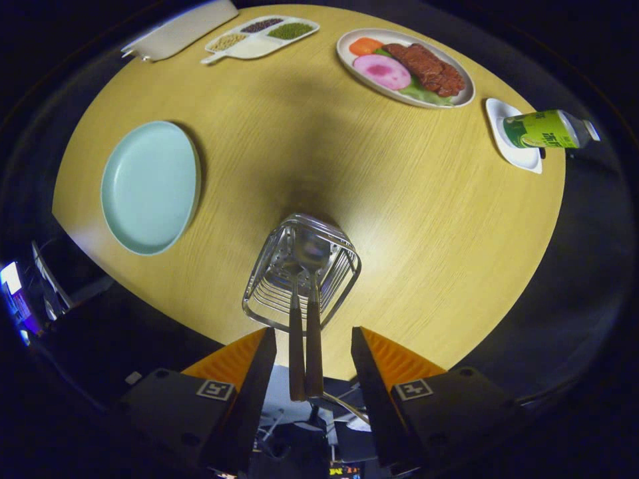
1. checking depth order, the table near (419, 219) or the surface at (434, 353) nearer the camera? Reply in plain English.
The closer one is the table near (419, 219).
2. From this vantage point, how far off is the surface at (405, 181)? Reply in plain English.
About 23.7 centimeters.
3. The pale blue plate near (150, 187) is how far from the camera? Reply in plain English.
It's about 23.7 centimeters away.
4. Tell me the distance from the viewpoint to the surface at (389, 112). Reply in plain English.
Maybe 21.8 centimeters.
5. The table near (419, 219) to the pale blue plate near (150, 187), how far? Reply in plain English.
About 37.0 centimeters.
